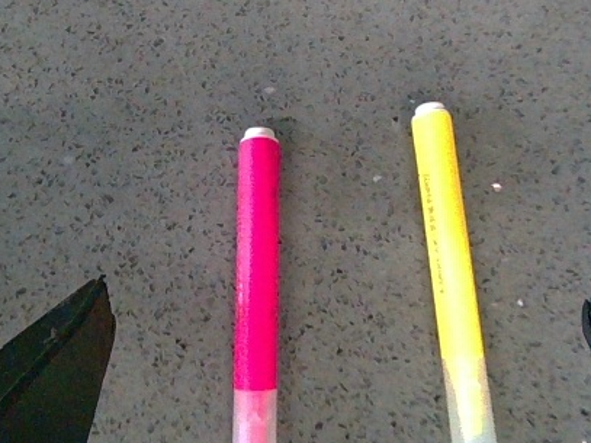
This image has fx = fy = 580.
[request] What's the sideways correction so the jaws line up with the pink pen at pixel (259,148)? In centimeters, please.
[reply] left: 2.0 cm
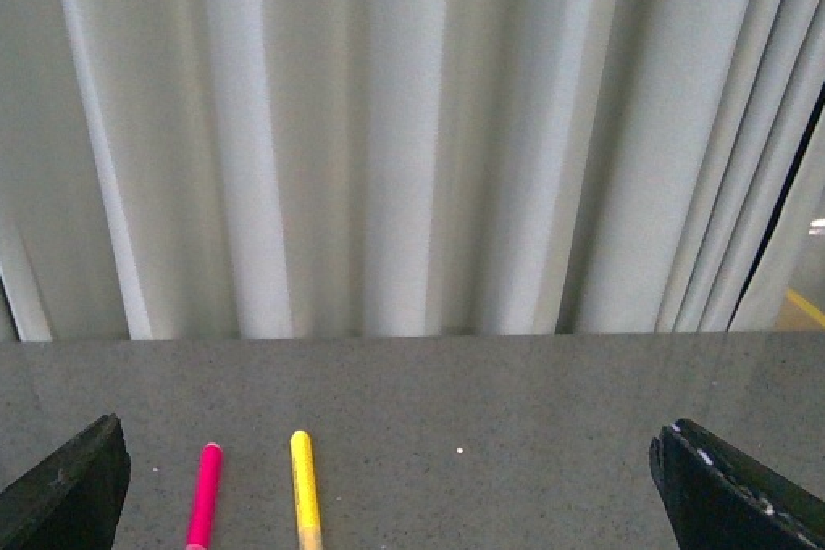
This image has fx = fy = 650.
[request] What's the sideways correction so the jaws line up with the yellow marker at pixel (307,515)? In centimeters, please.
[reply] left: 2.4 cm
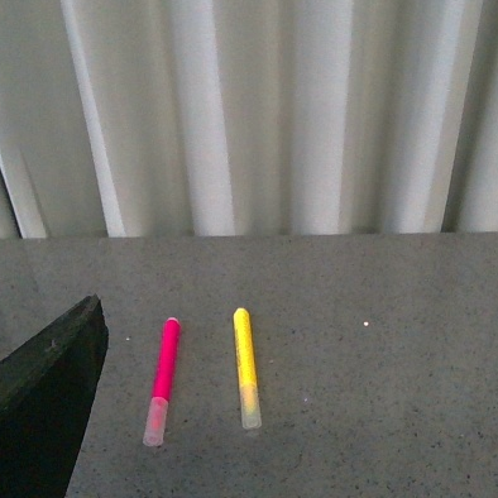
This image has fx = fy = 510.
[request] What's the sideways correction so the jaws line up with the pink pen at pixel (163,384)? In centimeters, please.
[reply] left: 9.6 cm
